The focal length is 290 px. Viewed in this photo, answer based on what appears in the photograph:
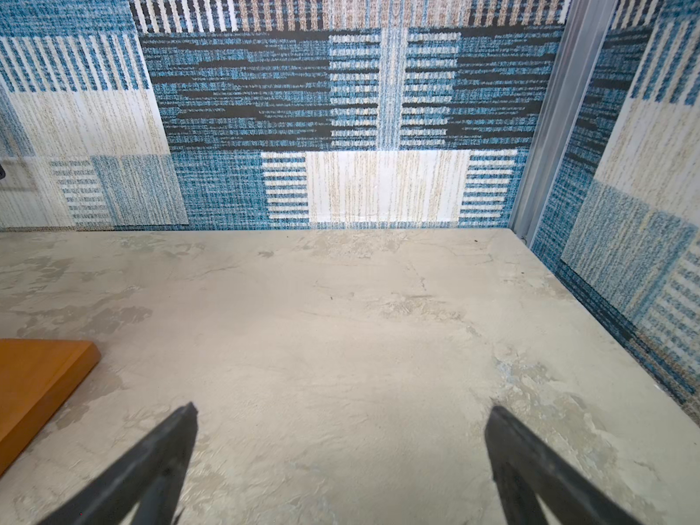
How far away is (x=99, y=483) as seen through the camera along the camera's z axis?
6.3cm

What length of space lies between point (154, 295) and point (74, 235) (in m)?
0.250

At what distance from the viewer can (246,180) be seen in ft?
1.557

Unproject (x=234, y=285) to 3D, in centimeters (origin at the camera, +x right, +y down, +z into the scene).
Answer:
(-14.1, 2.6, 35.4)

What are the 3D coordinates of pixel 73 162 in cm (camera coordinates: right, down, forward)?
(-43.9, -14.9, 45.2)

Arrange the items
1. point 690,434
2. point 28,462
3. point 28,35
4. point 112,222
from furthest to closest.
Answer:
point 112,222
point 28,35
point 690,434
point 28,462

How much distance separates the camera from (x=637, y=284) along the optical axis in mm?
326

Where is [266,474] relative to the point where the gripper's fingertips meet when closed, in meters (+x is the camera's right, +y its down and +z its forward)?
(-0.051, 0.082, 0.099)

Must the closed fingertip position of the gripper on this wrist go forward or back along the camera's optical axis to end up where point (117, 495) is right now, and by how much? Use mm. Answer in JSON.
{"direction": "back", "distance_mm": 33}

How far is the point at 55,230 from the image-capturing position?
19.74 inches

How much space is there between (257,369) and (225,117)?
350 mm

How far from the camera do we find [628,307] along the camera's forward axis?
336mm

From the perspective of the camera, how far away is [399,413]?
22.9 cm

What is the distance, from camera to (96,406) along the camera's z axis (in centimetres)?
22.6

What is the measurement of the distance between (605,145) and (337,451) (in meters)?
0.430

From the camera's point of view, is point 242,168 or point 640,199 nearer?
point 640,199

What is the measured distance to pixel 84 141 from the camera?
0.439 m

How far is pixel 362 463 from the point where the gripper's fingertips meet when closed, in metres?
0.132

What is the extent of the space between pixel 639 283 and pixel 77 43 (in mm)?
735

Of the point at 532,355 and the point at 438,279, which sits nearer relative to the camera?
the point at 532,355

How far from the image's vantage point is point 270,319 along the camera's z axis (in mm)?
309

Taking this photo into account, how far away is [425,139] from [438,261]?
7.07 inches

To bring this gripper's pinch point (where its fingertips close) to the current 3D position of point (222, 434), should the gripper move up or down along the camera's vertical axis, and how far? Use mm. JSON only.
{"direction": "down", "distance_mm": 68}

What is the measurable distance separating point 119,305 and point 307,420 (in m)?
0.256

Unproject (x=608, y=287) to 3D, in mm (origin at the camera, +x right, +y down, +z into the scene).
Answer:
(305, 28, 360)

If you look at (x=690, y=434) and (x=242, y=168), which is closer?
(x=690, y=434)

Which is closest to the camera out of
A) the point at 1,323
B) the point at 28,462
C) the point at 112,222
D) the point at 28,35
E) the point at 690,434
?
the point at 28,462
